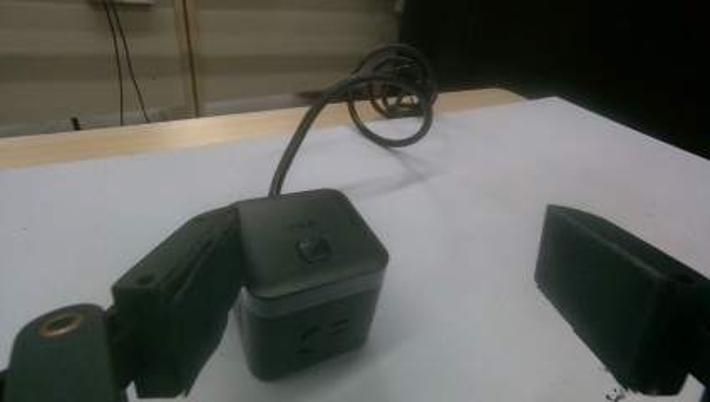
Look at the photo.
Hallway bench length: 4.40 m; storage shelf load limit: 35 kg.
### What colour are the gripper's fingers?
Black.

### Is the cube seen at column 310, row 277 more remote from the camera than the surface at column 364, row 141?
No

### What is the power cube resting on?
A white tabletop surface.

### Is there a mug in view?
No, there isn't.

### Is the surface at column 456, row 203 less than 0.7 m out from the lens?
Yes

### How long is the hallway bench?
The hallway bench is 4.40 m long.

